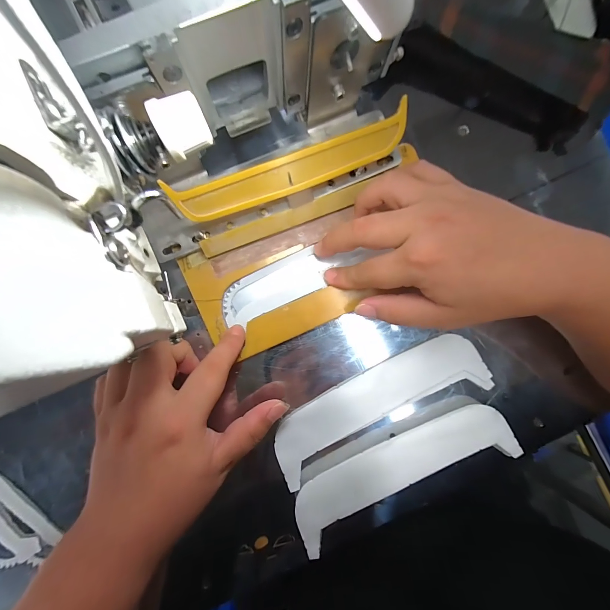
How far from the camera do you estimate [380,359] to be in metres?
0.252

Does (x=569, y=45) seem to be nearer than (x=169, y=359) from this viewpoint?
No

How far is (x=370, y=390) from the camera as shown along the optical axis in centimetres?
25.1

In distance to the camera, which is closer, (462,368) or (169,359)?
(169,359)

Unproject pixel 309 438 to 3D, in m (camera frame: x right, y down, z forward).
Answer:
(0.004, 0.115, 0.244)

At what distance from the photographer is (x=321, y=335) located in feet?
0.818

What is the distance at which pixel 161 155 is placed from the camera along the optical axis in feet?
0.636

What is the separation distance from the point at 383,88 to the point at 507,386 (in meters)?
0.314

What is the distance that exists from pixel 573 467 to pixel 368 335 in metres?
1.389

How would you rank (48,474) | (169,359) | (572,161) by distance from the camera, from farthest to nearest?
(572,161)
(48,474)
(169,359)

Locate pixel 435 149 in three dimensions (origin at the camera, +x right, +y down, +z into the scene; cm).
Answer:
(13.9, -16.5, 30.3)

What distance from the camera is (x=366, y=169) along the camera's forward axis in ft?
0.782

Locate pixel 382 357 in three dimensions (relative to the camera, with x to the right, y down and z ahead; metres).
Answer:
(0.069, 0.046, 0.252)

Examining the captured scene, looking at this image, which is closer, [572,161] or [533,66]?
[533,66]

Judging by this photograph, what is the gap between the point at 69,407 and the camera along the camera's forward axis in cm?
25.0

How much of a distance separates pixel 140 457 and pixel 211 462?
44mm

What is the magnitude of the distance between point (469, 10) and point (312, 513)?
0.442 m

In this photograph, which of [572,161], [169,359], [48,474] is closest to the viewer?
[169,359]

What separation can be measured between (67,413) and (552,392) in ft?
1.442

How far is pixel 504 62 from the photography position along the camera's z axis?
0.787ft

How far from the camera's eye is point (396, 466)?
237 millimetres

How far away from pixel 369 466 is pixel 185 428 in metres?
0.154

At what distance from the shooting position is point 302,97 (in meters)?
0.203
